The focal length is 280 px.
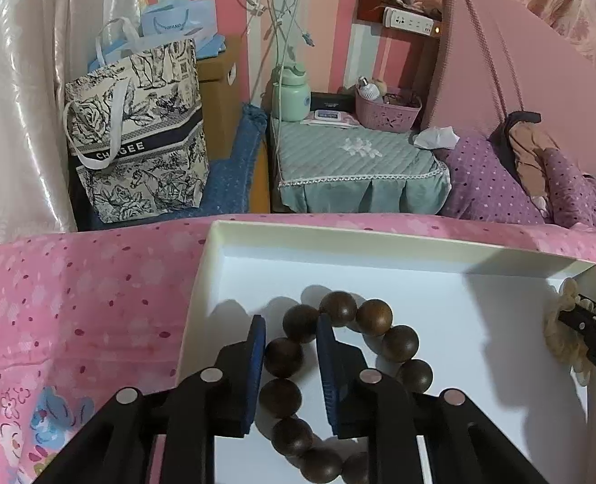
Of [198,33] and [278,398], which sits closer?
[278,398]

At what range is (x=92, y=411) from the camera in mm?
97

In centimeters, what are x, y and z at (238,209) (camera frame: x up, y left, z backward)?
(6.6, 12.1, -56.0)

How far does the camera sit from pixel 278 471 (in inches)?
3.93

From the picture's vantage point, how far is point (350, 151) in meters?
0.701

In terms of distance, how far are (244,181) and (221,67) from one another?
0.263 metres

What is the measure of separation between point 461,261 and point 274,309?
4.60 inches

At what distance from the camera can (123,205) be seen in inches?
19.17

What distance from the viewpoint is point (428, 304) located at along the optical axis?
152 millimetres

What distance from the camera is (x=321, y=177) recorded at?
24.86 inches

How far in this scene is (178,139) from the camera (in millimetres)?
412

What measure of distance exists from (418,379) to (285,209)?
23.03 inches

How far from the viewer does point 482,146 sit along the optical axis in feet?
2.318

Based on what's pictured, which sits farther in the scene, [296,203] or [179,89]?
[296,203]

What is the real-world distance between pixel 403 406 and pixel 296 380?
7.6cm

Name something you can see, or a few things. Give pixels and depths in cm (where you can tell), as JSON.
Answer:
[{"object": "green-covered nightstand", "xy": [353, 162], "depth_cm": 67.4}, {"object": "printed tote bag", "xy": [136, 134], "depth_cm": 37.3}, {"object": "pink headboard", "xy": [539, 67]}, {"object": "beige flower hair tie", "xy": [561, 329]}, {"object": "white shallow box", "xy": [390, 247], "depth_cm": 14.5}, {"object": "dark wooden bead bracelet", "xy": [399, 342]}]

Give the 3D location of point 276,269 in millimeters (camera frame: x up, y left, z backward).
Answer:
(-15, 12, -156)

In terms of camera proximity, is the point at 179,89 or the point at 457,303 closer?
the point at 457,303
